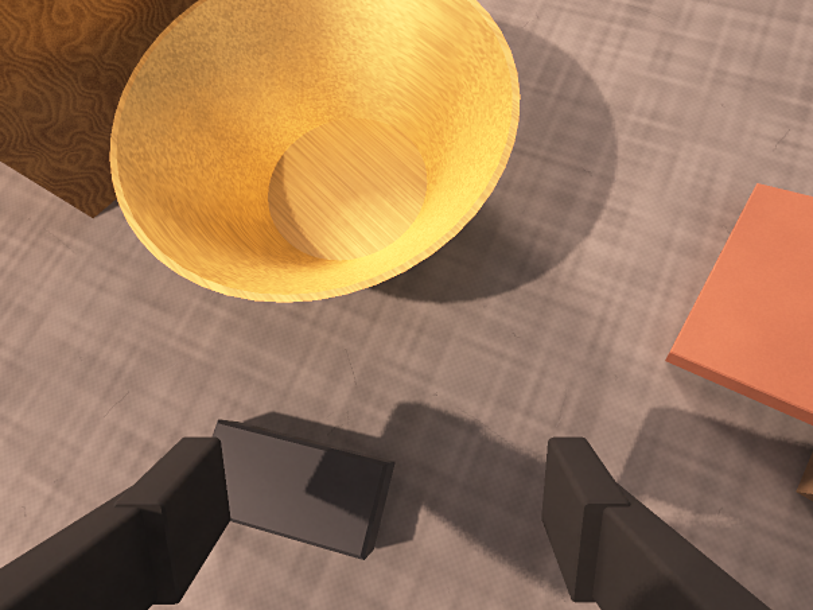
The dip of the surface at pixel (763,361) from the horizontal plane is 14 degrees.
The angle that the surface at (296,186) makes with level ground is 0 degrees.
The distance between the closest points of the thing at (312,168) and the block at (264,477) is 4.8 centimetres.
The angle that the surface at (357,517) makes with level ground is 0 degrees.
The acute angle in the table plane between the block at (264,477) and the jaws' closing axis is 13 degrees.
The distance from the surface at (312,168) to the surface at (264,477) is 12.7 centimetres.
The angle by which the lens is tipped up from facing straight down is 20 degrees.
